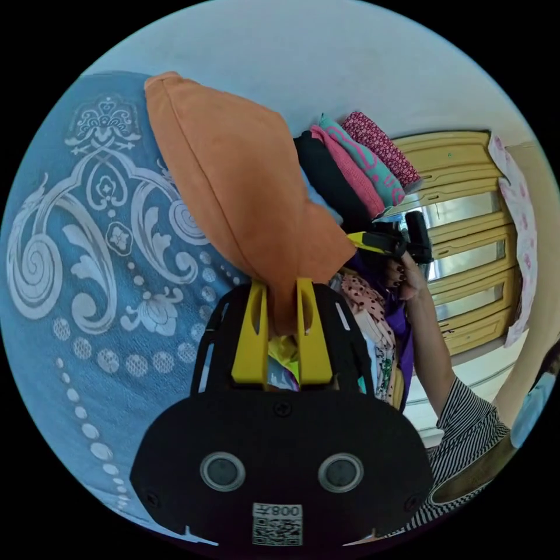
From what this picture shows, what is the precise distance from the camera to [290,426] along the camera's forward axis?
0.138 feet

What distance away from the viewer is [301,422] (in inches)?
1.70
